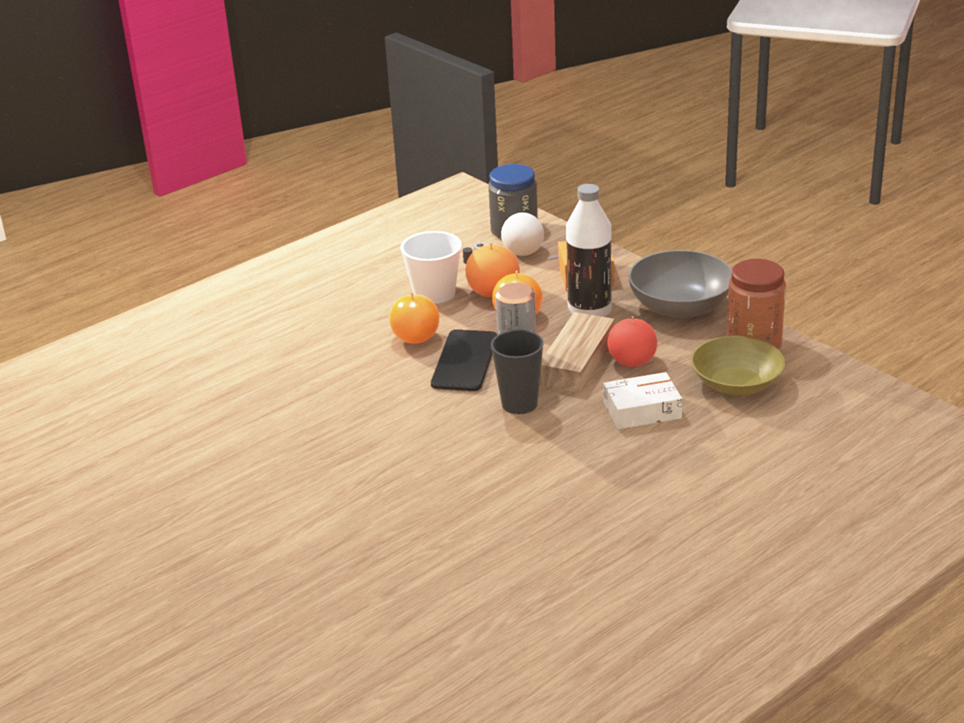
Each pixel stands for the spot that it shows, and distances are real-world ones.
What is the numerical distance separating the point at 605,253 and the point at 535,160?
2157 millimetres

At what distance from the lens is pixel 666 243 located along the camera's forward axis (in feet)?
12.734

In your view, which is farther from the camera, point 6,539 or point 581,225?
point 581,225

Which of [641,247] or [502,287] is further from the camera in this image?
[641,247]

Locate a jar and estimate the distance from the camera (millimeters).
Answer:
(511, 194), 2420 millimeters

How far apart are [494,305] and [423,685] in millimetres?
742

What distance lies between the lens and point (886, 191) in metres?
4.063

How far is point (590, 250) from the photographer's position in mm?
2196

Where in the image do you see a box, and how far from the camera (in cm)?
[642,400], 201.7 cm

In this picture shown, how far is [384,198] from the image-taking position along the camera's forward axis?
416.9 cm

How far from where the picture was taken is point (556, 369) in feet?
6.861

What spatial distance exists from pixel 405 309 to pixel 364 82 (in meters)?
2.551

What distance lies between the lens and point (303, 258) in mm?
2456

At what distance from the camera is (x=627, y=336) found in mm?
2108

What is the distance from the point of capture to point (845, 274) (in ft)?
12.174

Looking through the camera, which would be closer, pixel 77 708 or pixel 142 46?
pixel 77 708

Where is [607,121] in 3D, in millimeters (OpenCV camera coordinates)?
(368, -702, 4522)

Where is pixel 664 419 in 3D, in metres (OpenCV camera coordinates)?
(0.240, 0.077, 2.029)

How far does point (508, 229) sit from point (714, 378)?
462mm
